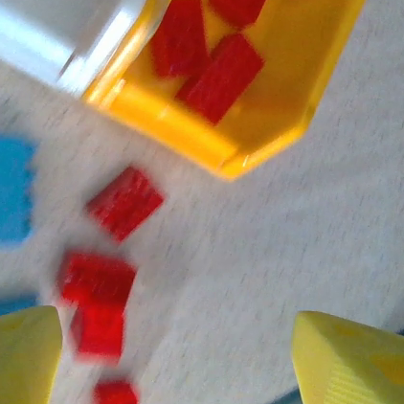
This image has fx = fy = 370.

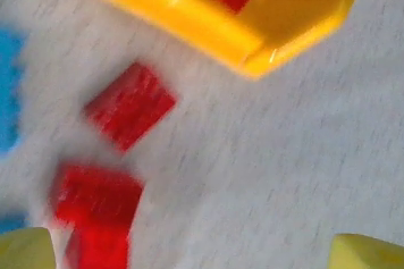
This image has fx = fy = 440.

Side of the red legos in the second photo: left.
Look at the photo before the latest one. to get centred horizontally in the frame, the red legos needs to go right.
